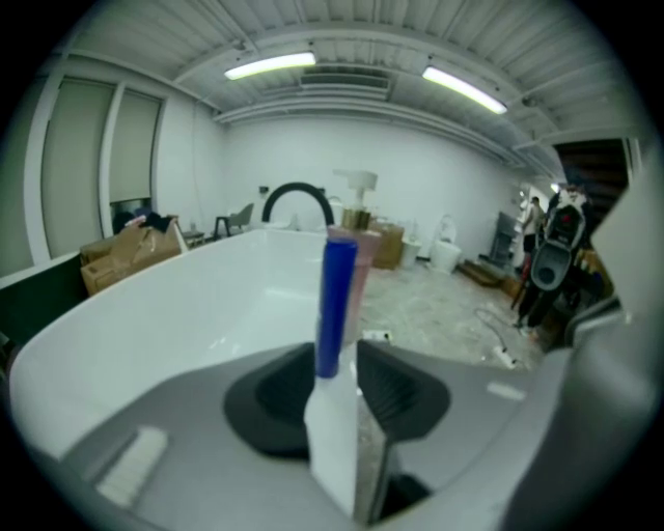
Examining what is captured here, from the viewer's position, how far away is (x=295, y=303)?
1.09 meters

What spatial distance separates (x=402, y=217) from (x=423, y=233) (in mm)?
543

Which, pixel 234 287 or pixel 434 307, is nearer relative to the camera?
pixel 234 287

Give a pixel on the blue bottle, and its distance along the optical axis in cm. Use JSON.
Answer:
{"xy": [337, 302], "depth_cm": 14.7}

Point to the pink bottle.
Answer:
(366,271)

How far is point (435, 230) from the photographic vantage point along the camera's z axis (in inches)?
102.96

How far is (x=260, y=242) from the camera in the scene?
107.1cm

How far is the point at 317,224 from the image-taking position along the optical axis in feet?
9.25

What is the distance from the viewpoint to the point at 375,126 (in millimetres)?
2094

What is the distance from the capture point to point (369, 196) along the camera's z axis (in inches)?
100.43

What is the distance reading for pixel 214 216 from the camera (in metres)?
2.64

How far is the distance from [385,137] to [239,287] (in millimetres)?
3039

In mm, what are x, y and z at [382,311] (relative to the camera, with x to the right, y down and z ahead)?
(413, 379, 1232)

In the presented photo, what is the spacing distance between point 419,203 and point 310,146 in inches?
85.62

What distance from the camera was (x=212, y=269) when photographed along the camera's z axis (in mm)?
660

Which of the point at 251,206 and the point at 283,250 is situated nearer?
the point at 283,250

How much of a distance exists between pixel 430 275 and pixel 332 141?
8.959 ft

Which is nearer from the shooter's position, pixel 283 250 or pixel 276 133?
pixel 283 250

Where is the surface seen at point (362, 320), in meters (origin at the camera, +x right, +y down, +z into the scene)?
(0.224, 0.408, 1.110)
